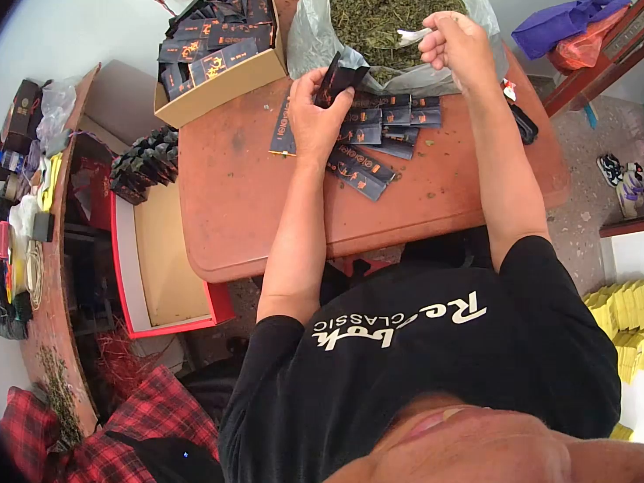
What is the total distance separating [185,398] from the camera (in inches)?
21.59

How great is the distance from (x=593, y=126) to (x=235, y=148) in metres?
2.265

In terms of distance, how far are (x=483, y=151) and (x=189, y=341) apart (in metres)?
1.411

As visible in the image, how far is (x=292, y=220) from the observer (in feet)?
1.207

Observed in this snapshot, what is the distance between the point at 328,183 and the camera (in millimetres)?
425

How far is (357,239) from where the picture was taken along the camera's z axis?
41.9 cm

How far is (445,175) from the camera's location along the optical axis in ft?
1.279

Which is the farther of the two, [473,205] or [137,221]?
[137,221]

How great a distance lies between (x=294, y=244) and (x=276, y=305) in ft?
0.295

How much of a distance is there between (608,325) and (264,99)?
1.757m

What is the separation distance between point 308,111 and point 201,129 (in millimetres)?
292

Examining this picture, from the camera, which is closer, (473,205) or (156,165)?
(473,205)

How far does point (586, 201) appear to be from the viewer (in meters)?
1.010

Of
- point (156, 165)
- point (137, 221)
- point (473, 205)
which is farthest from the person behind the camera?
point (137, 221)

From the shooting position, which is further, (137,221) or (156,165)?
(137,221)

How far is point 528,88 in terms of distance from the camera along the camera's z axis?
0.372 m

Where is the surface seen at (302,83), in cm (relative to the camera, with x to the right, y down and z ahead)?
(-3.2, -21.2, 32.0)

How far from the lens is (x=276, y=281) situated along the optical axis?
37.5 cm

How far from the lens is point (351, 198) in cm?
41.6

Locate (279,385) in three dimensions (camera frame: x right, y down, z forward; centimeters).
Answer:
(-4.3, 13.1, 21.9)

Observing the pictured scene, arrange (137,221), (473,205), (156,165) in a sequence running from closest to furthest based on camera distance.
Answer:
(473,205) → (156,165) → (137,221)

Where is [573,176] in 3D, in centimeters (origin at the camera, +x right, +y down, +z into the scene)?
(147.4, -39.0, 103.3)

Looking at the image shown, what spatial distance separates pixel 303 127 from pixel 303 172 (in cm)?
6.1
